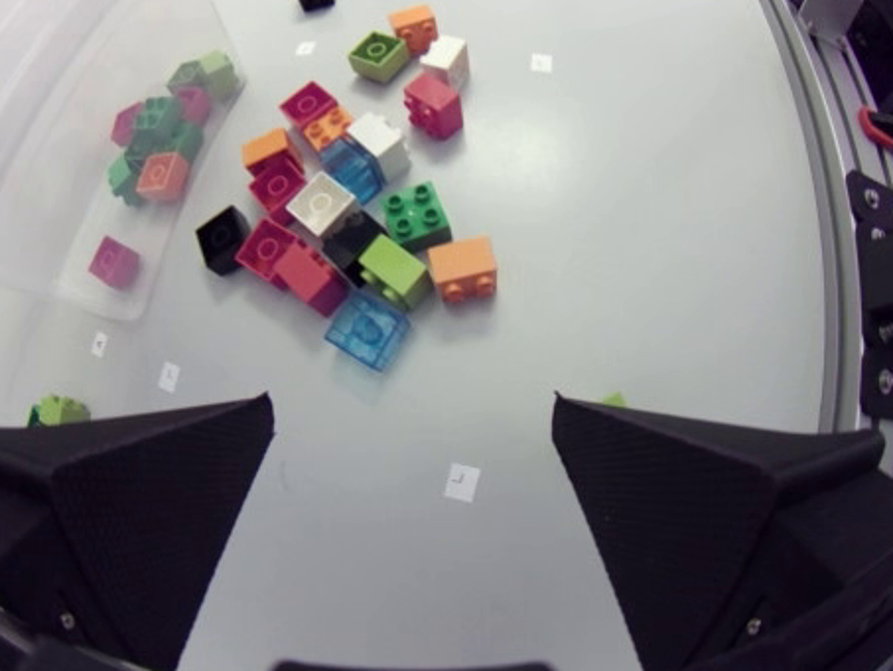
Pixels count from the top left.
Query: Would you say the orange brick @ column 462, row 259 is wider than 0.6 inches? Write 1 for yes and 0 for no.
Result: 1
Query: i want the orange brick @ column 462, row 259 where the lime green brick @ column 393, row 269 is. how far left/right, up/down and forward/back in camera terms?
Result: 1.3 inches to the left / 0.2 inches down / 0.2 inches forward
